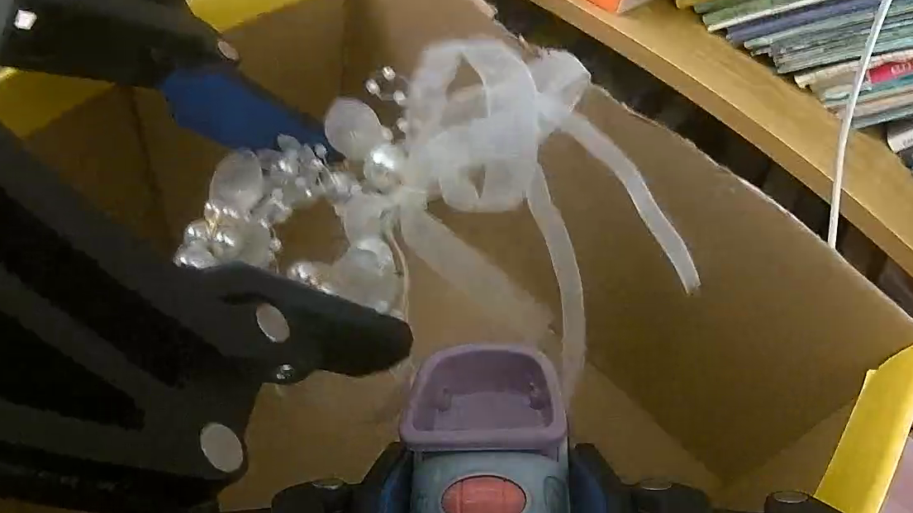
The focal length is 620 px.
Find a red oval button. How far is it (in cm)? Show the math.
Position in the image: (483, 505)
Opposite edges: (441, 500), (526, 500)
Size in pixels = 526 - 441 = 85 px
Real size ~ 1.7 cm
Distance from the camera = focal length * real size / size in pixels = 620 * 1.7 / 85 = 12.4 cm
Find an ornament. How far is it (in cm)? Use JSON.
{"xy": [359, 174], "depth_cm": 14.8}
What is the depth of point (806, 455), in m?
0.17
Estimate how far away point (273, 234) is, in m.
0.14
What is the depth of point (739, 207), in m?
0.16
